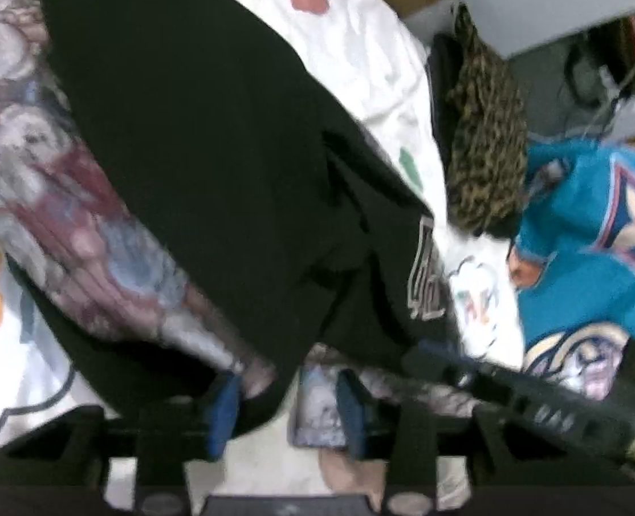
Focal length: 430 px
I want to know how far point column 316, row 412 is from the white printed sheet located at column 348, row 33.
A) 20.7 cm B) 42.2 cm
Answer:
B)
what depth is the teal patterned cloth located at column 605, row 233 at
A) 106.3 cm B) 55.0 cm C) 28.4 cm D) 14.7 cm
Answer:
B)
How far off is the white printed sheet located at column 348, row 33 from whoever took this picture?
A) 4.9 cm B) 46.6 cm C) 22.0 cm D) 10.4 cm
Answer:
B)
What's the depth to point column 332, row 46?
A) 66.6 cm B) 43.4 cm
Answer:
B)
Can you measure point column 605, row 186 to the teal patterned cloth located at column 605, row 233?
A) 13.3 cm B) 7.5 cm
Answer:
B)
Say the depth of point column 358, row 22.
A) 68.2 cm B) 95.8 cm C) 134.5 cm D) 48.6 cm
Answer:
D)
